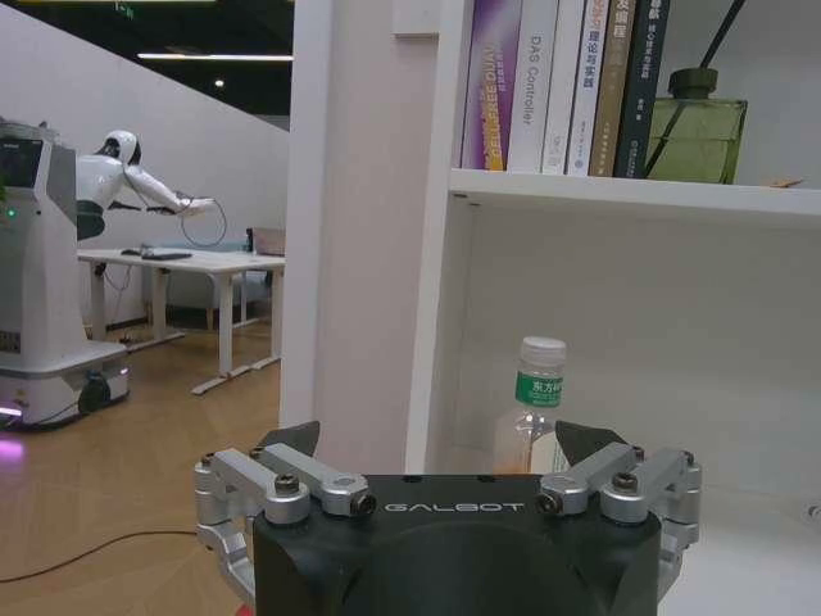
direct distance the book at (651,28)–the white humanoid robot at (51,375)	258.7 centimeters
